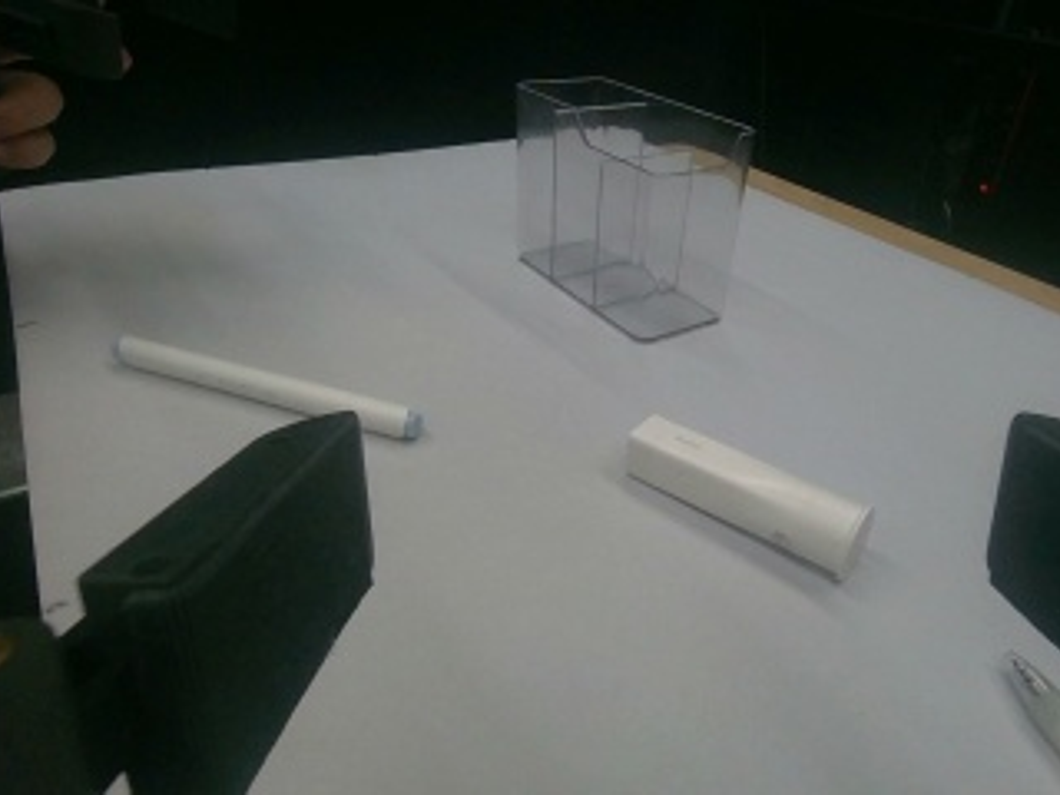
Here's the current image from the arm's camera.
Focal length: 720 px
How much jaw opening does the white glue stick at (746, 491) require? The physical width of the white glue stick at (746, 491) comes out to 24mm.
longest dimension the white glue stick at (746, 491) The span of the white glue stick at (746, 491) along its longest direction is 88mm.
